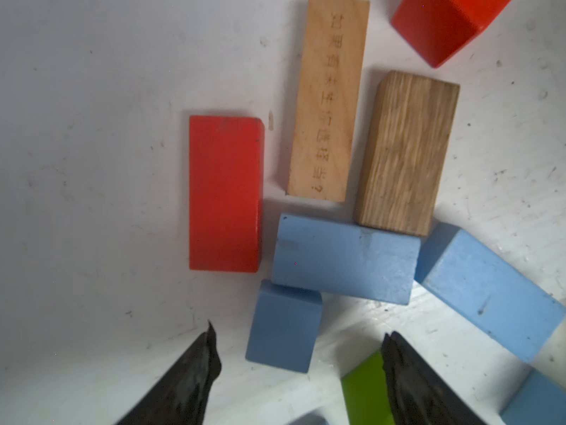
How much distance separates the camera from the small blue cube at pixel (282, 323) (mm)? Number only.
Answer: 104
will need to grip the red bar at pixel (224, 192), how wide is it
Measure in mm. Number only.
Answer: 31
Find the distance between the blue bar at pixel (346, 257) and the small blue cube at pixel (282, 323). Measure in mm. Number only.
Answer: 39
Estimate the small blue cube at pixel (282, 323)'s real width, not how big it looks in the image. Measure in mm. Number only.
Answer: 29
